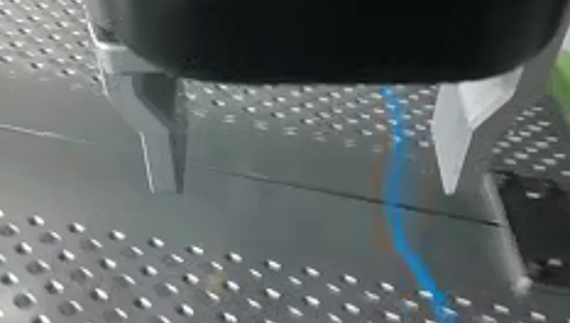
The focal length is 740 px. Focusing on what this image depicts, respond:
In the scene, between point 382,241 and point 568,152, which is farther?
point 568,152

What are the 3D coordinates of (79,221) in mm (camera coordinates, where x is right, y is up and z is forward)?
(-104, -30, 374)

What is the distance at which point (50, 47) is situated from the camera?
49.7 cm

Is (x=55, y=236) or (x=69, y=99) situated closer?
(x=55, y=236)

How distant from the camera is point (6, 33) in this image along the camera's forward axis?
0.50 metres

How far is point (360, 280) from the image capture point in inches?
15.21

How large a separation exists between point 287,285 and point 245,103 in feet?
0.53

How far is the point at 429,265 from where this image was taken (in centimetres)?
40.8

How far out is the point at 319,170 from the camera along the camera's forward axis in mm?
455

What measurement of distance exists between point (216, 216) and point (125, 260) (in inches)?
2.37

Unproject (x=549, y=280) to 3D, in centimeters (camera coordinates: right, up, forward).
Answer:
(14.3, -6.4, 41.3)

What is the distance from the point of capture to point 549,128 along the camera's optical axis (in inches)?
22.05

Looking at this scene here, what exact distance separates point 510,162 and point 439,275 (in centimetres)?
14.0

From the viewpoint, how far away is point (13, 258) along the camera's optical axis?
346 millimetres

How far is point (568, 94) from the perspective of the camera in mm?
612

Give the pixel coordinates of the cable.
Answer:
(395, 214)

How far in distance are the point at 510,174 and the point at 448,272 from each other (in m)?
0.11

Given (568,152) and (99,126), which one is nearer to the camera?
(99,126)
